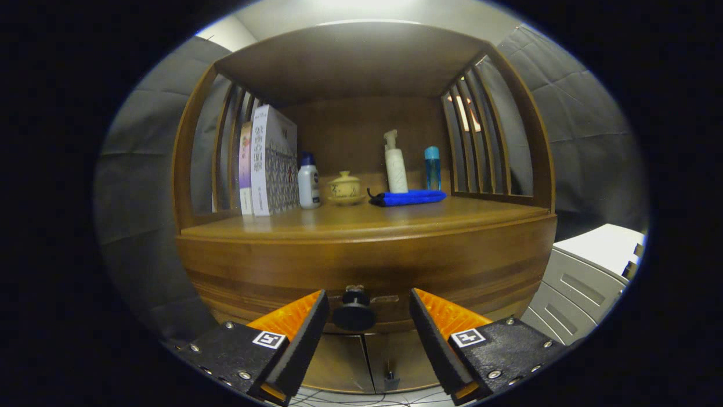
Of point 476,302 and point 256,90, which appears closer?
point 476,302

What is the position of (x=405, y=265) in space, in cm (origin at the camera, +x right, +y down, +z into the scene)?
(4.2, 6.8, 17.2)

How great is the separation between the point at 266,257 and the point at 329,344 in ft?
0.497

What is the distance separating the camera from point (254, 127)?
0.305 meters

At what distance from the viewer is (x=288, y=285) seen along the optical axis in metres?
0.178

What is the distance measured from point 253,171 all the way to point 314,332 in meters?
0.324

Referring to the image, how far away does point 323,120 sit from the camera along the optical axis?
0.514 meters

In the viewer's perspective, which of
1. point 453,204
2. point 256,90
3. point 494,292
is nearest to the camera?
point 494,292

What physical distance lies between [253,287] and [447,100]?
0.661 metres

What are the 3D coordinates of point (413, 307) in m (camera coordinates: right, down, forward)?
(0.040, 0.092, 0.123)

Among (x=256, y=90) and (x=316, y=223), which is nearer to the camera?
(x=316, y=223)

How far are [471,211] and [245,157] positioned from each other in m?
0.446

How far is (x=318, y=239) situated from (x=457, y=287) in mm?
162

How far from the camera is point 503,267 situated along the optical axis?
0.169m

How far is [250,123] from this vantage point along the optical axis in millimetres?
348

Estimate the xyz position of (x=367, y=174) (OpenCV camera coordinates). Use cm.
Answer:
(1.7, -9.3, 52.5)

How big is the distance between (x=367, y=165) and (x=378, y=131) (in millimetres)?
122

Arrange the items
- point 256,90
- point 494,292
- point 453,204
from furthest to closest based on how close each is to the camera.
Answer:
point 256,90
point 453,204
point 494,292

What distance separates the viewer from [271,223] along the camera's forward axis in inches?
9.55

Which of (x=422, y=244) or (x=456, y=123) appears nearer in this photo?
(x=422, y=244)

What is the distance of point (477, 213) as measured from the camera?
21.2 cm

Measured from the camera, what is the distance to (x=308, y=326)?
0.281ft

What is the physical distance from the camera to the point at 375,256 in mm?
173
